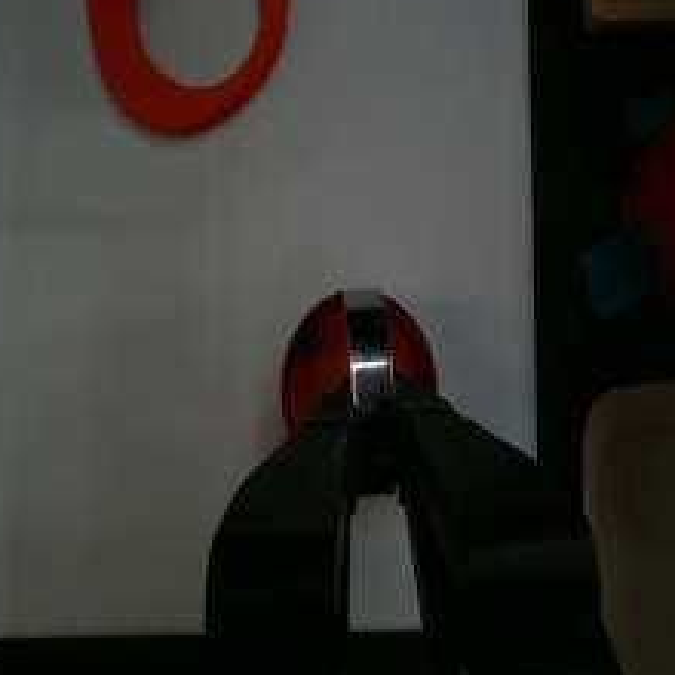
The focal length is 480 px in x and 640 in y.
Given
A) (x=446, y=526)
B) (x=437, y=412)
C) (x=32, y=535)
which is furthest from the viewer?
(x=32, y=535)

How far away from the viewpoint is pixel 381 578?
196mm

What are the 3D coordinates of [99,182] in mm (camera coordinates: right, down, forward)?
(-97, -47, 197)

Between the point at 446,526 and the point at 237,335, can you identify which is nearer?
the point at 446,526

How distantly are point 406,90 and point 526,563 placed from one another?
0.170 meters

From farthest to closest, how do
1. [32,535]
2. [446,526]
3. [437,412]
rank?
[32,535] > [437,412] > [446,526]

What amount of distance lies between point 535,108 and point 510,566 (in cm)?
17.9

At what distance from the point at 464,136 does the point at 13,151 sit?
0.187 meters

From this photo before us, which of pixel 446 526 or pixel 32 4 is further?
pixel 32 4

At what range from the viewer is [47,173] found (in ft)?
0.644

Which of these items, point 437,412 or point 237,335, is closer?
point 437,412

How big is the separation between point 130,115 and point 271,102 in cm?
5.8

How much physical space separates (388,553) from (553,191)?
135mm

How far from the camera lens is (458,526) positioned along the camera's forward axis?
0.246ft

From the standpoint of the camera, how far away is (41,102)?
0.198m

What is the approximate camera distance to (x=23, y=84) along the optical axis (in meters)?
0.198

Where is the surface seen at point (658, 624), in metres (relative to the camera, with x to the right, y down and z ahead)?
(0.138, 0.093, 0.202)

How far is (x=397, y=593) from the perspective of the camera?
0.643 ft

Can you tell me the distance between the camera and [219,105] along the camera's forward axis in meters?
0.196

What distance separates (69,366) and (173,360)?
1.63 inches

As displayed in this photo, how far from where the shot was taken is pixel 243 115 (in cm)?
20.1

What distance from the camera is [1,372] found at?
191 mm

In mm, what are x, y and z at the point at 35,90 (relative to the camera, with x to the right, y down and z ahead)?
(-124, -76, 198)
